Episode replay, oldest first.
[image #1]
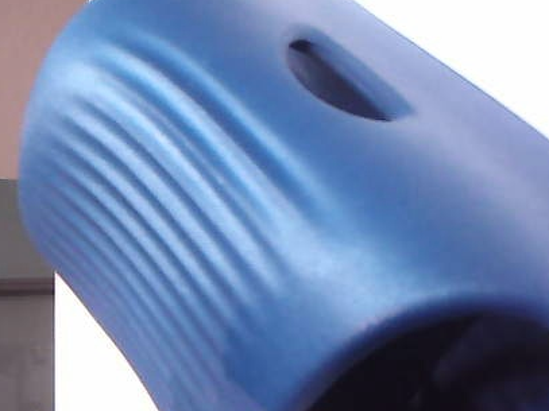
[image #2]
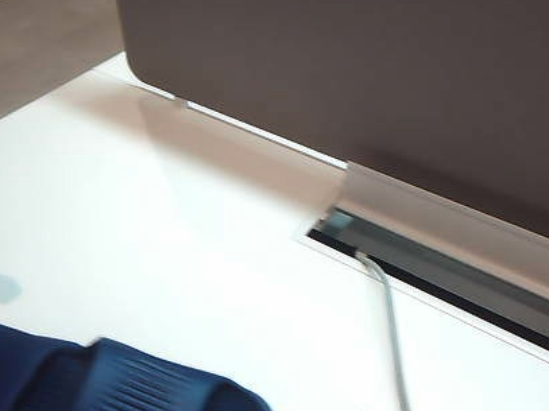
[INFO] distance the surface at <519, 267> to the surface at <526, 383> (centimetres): 14.9
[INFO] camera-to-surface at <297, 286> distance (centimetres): 69.6
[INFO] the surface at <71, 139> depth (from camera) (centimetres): 89.7
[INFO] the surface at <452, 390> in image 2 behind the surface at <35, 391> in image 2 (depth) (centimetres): 10.0
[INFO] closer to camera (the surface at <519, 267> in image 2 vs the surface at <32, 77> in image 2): surface at <519, 267> in image 2
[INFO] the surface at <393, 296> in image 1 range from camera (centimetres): 7.8
